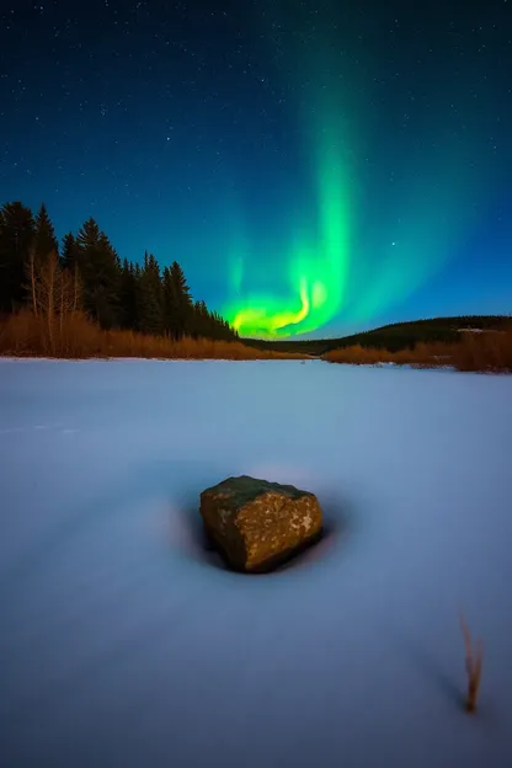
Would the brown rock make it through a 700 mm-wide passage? Yes
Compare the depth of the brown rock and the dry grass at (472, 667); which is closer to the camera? The dry grass
